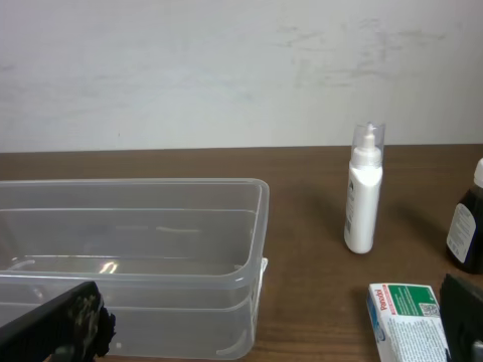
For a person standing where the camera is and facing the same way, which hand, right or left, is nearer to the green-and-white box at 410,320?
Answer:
right
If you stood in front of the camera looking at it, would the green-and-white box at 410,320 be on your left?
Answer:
yes
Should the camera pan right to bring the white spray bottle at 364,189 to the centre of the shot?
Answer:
yes
